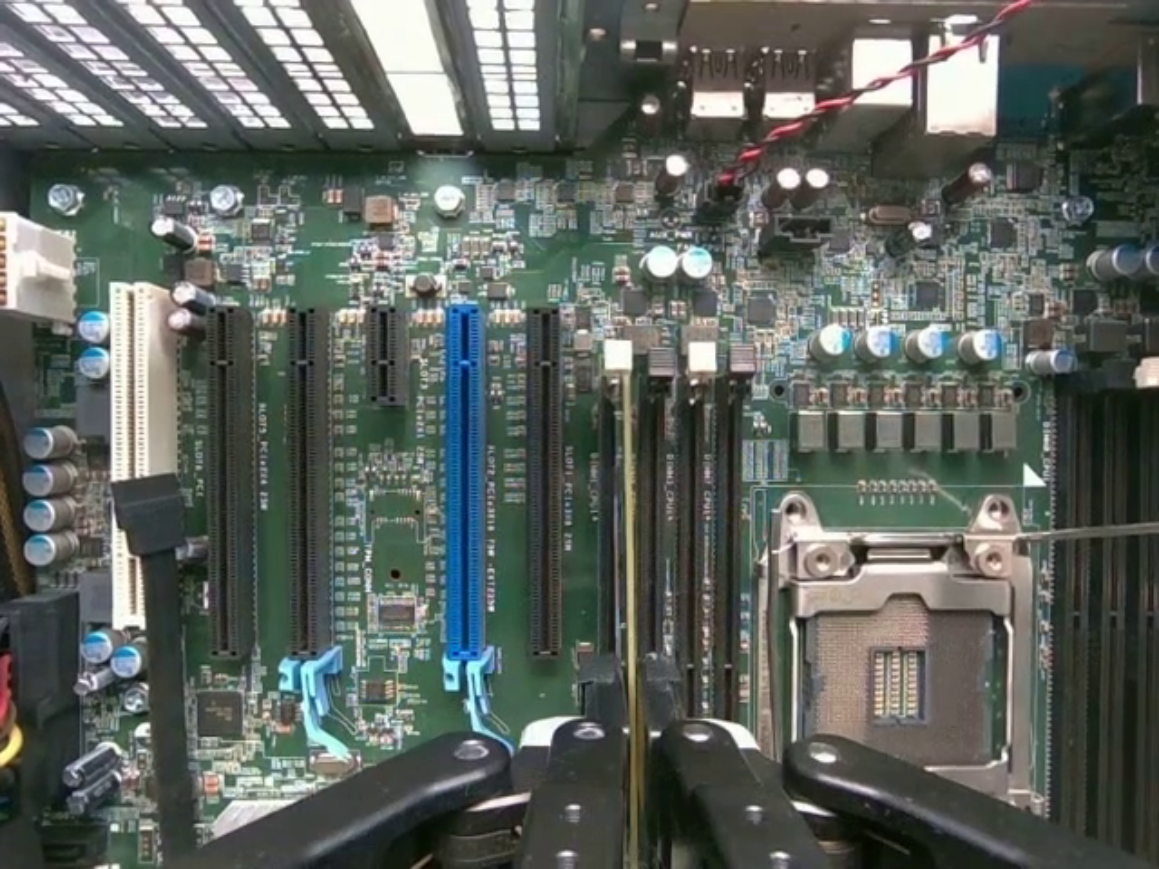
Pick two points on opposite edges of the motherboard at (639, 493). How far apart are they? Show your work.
Real span ≈ 26.5 cm
Edges: (74, 511), (1050, 481)
Apparent span = √((1050 − 74)² + (511 − 481)²) = 976 px
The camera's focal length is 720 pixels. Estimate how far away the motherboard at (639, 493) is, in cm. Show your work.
Depth = focal length × real span ÷ apparent span = 720 × 26.5 ÷ 976 = 19.5 cm
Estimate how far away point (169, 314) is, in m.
0.18
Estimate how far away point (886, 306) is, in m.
0.19
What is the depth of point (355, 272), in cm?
18.9
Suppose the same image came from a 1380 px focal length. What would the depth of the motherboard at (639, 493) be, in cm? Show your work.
Depth = focal length × real span ÷ apparent span = 1380 × 26.5 ÷ 976 = 37.5 cm
